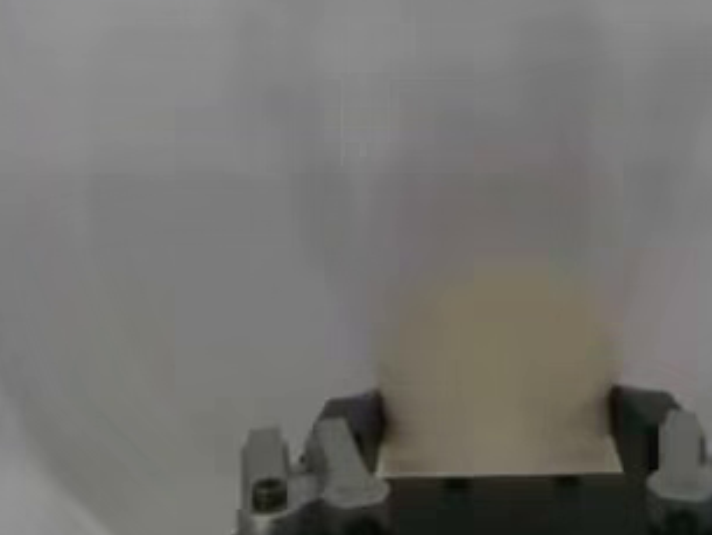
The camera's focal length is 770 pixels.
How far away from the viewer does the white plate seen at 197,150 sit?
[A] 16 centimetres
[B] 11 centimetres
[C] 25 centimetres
[C]
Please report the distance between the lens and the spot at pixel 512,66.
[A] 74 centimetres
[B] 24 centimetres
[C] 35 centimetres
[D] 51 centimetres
[B]
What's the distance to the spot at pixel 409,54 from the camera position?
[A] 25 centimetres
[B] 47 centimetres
[A]
